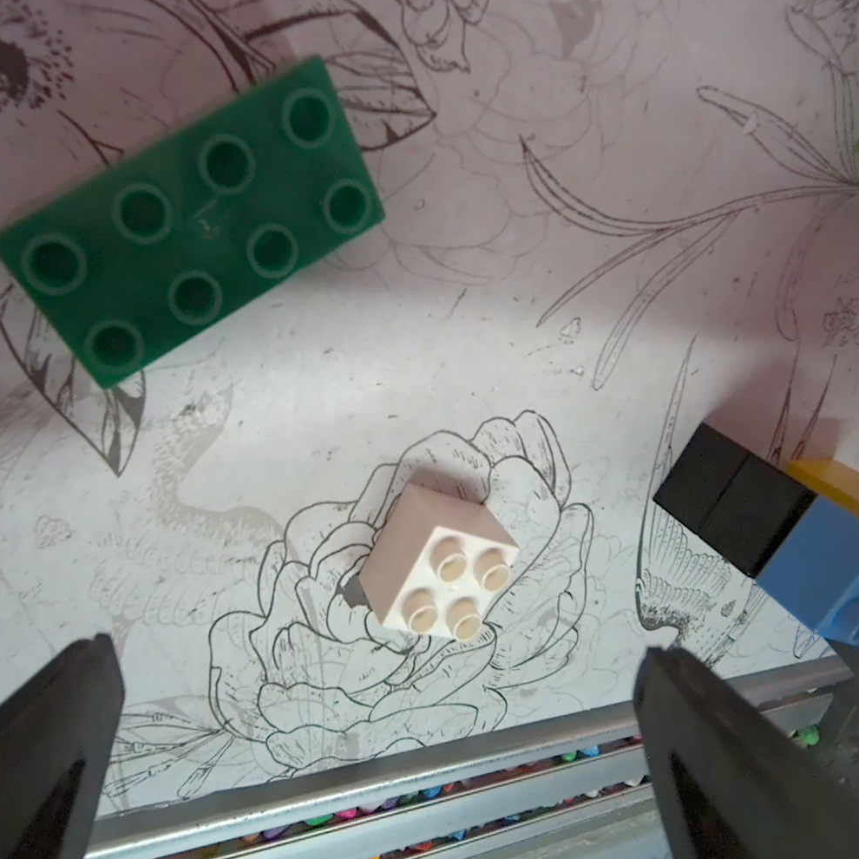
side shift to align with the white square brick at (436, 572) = right 14 mm
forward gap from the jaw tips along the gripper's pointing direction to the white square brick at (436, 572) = 49 mm
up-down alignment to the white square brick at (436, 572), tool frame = down 29 mm
